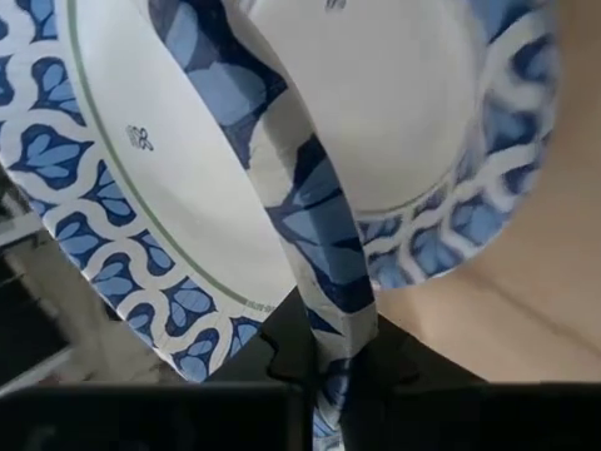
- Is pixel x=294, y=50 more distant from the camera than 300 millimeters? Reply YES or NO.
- NO.
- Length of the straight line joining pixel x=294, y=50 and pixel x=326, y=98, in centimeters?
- Just about 2.9 centimeters.
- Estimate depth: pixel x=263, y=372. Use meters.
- Estimated at 0.060 meters.
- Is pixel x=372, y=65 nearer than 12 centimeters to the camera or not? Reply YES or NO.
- NO.
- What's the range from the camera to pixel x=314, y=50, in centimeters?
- Around 20.0 centimeters.
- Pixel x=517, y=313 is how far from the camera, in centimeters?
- That's 20.4 centimeters.
